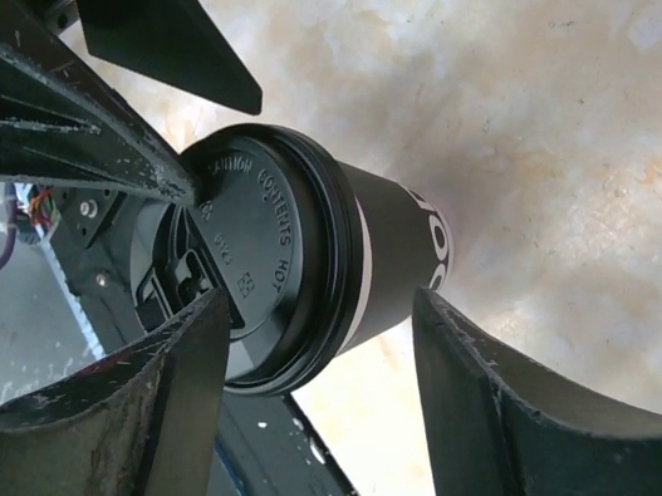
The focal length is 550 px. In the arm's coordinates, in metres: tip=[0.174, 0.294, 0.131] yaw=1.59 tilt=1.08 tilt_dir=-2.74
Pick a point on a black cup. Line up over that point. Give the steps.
Black cup: at (307, 235)
Going straight down, the gripper lands at: (345, 296)
Gap right in the picture ≈ -0.008 m
Gap up in the picture ≈ 0.017 m
Picture right, in the arm's axes = (cos(yaw), sin(yaw)) = (cos(1.59), sin(1.59)) = (-0.019, 1.000)
Picture up, in the arm's axes = (-sin(yaw), cos(yaw)) = (-1.000, -0.019)
Move = gap right × picture right + gap up × picture up = -0.008 × (-0.019, 1.000) + 0.017 × (-1.000, -0.019) = (-0.017, -0.008) m
New position = tip + move = (0.174, 0.294) + (-0.017, -0.008) = (0.157, 0.286) m
Length of the move = √((-0.017)² + (-0.008)²) = 0.019 m
Lined up to begin with (within 0.02 m)? 0.019 < 0.02, so yes
